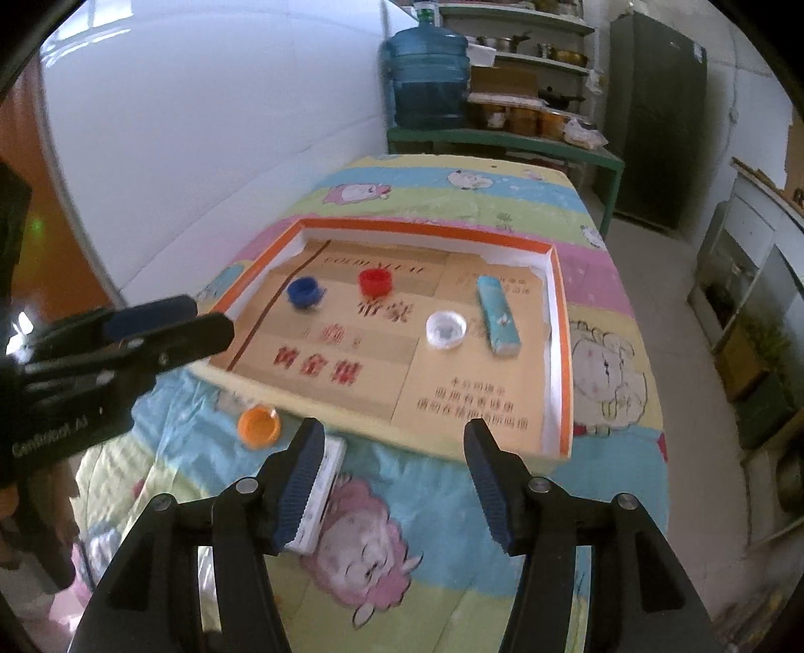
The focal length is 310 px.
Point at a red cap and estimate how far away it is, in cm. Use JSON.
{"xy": [375, 280], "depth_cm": 28.5}
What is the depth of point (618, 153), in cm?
125.1
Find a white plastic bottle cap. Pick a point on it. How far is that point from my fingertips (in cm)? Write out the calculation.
Where the fingertips would meet: pixel (398, 429), depth ≈ 12.9 cm
White plastic bottle cap: pixel (445, 327), depth ≈ 23.8 cm
Forward = object depth - fingertip depth = 23.8 - 12.9 = 10.9 cm
Right of the fingertips ≈ 3.7 cm
Down from the fingertips ≈ -4.9 cm
Straight-line distance = √(forward² + right² + down²) = √(10.9² + 3.7² + (-4.9)²) = 12.5 cm
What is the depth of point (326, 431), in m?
0.198
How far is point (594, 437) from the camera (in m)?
0.178
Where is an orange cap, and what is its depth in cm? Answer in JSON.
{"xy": [258, 425], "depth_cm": 19.7}
